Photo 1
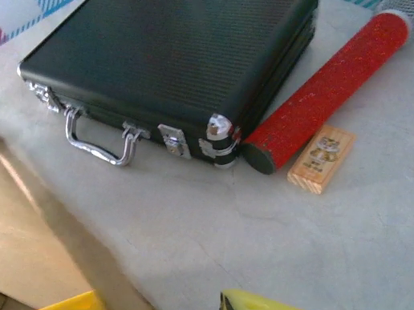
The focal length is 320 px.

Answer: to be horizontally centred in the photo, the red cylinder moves left.
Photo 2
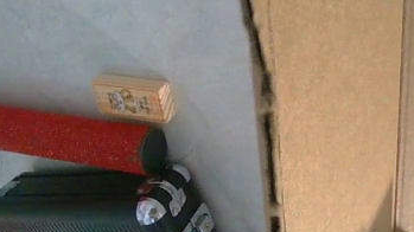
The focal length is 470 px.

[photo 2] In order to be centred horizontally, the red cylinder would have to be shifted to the right.
